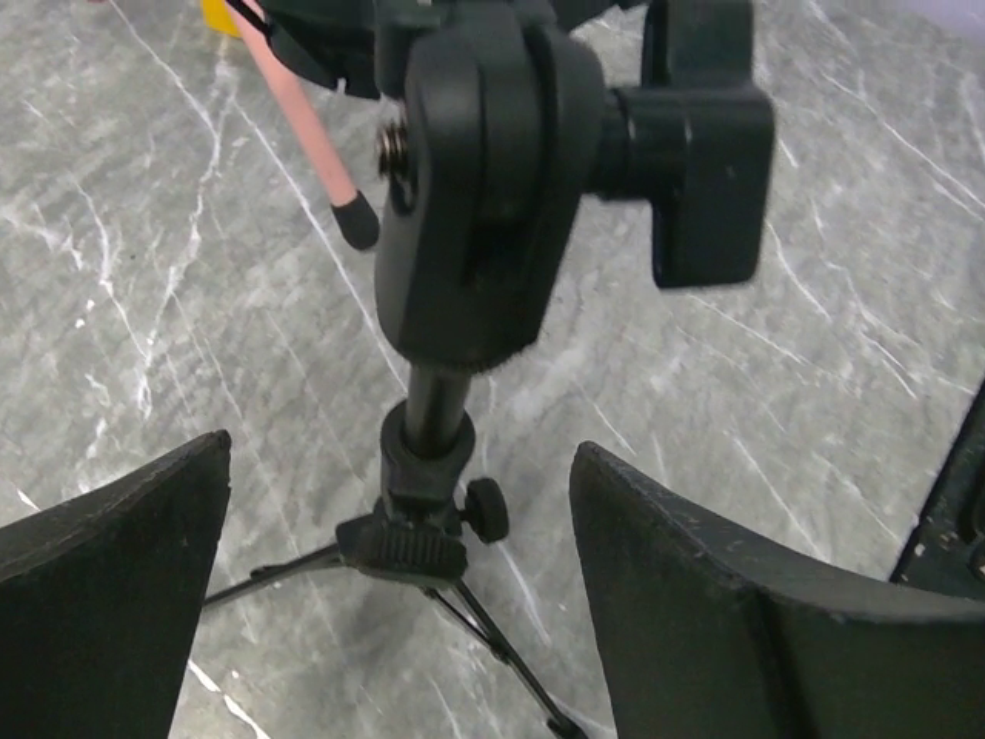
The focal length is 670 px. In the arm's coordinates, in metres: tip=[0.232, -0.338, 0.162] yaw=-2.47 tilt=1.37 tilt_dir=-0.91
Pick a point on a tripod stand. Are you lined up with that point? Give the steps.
Tripod stand: pixel (476, 200)
Spot straight below the gripper: (398, 451)
Error right in the picture: about 0.003 m
Error up in the picture: about -0.010 m, ignoring height (the point only appears above the landing spot because of the viewpoint)
Picture right, in the arm's axes = (cos(yaw), sin(yaw)) = (cos(-2.47), sin(-2.47)) = (-0.783, -0.622)
Picture up, in the arm's axes = (-sin(yaw), cos(yaw)) = (0.622, -0.783)
Move = error right * picture right + error up * picture up = 0.003 * (-0.783, -0.622) + (-0.010) * (0.622, -0.783) = (-0.009, 0.006) m
Goal = tip + move = (0.232, -0.338) + (-0.009, 0.006) = (0.223, -0.332) m
Distance to move = sqrt((-0.009)^2 + 0.006^2) = 0.011 m
Lined up (within 0.02 m)? 0.011 < 0.02, so yes
